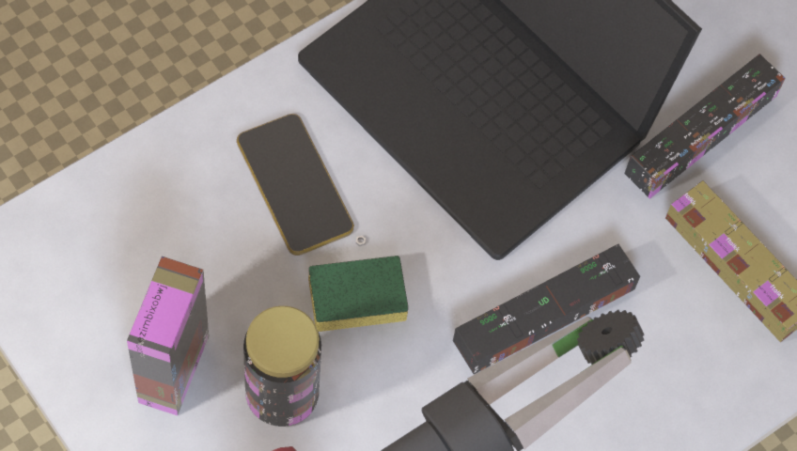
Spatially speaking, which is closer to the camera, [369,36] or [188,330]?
[188,330]

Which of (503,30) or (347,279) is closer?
(347,279)

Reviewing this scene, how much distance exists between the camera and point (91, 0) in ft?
9.54

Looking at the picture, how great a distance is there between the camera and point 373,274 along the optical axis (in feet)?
6.75

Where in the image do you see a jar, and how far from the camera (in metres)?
[282,365], 1.881 metres

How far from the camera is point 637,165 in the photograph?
212.0cm

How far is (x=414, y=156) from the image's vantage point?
213.9cm

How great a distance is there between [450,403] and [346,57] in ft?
1.95

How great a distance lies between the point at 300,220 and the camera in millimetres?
2105

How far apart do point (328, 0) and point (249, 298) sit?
3.118ft

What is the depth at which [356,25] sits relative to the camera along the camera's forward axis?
220.3cm

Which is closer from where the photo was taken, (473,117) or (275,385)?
(275,385)

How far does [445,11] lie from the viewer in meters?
2.22

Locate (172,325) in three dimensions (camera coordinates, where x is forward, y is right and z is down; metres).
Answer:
(1.869, -0.212, 0.094)

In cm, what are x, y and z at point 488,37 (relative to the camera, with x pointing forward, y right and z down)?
(220.5, 9.9, -20.8)

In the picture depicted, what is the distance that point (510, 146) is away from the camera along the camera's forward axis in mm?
2150

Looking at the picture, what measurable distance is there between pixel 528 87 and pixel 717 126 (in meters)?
0.21

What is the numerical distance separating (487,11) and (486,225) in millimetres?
261

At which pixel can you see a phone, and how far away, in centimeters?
(295, 184), 212.2 centimeters
